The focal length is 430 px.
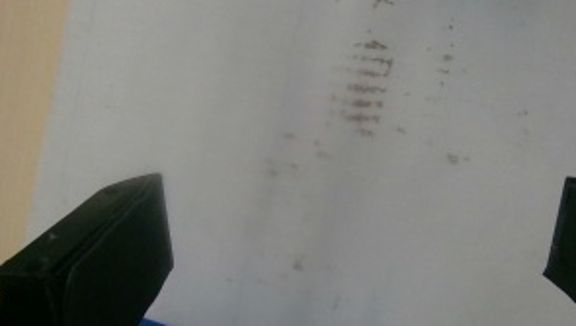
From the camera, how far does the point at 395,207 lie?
1.036 ft

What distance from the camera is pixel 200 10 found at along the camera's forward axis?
0.353 m

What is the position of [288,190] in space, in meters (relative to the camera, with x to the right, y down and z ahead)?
(0.001, 0.022, 0.335)

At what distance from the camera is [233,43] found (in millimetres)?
346

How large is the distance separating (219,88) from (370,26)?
0.419ft

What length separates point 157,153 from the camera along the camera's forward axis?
14.20 inches

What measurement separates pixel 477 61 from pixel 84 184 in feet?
1.097

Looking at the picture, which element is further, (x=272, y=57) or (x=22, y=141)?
(x=22, y=141)

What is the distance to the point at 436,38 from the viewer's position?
0.311 metres

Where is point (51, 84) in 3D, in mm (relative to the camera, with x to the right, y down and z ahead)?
(-205, -68, 384)

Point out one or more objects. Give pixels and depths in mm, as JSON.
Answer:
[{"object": "dark smudges", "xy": [370, 84], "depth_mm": 321}]

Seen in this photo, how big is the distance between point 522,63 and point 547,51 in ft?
0.062

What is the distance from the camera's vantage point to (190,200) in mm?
354

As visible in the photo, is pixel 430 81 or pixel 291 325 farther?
pixel 291 325

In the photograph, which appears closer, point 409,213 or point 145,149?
point 409,213

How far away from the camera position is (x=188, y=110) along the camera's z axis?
1.163 feet

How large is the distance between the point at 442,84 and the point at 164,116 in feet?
0.728

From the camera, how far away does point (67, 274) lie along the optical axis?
0.204 ft
